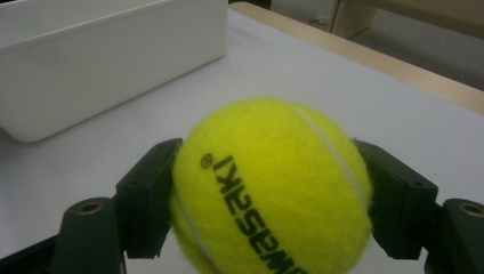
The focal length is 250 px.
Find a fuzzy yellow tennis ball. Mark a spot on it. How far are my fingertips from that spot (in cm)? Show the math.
Where the fingertips would meet: at (261, 151), depth ≈ 11.2 cm
Fuzzy yellow tennis ball: at (271, 194), depth ≈ 6.1 cm
Forward = object depth − fingertip depth = 6.1 − 11.2 = -5.1 cm
Right of the fingertips ≈ -0.2 cm
Down from the fingertips ≈ 0.8 cm
Distance = √(forward² + right² + down²) = √((-5.1)² + (-0.2)² + 0.8²) = 5.2 cm
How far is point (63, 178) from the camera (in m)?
0.218
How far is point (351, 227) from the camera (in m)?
0.064
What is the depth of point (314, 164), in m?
0.062
